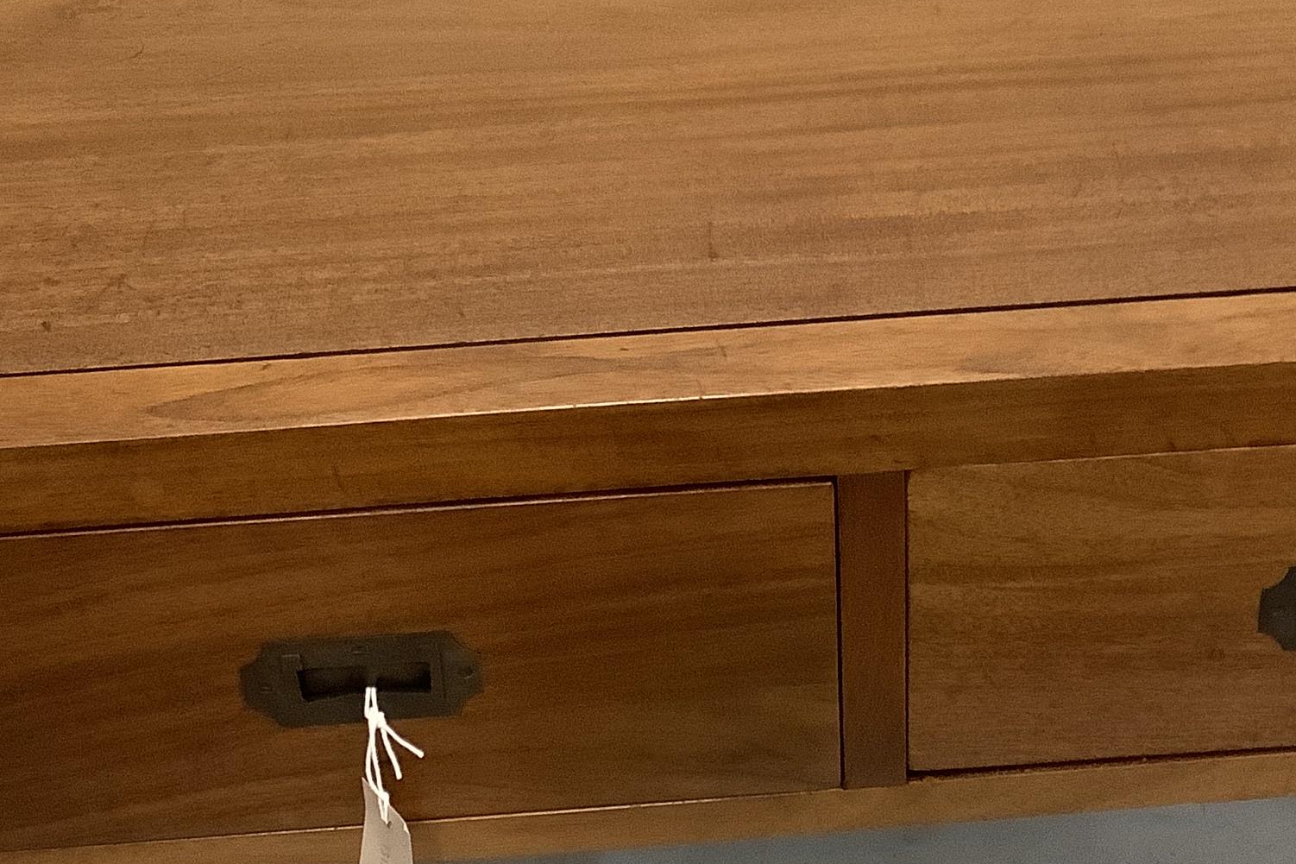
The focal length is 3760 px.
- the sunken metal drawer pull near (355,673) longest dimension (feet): 0.3
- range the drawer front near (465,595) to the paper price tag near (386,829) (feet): 0.4
